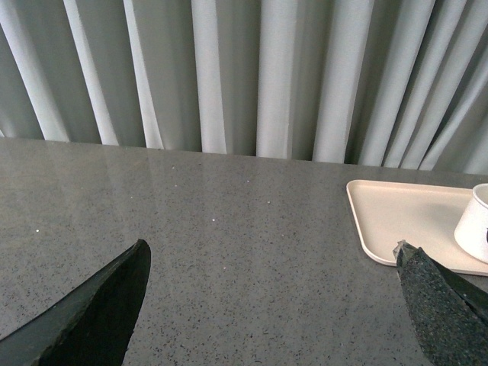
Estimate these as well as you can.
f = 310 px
Question: Camera distance of the mug at pixel 471,229 (centimeters)?
Answer: 40.6 centimeters.

Question: L/R offset to the mug at pixel 471,229 from the tips (centimeters)?
Answer: Right by 29.9 centimeters.

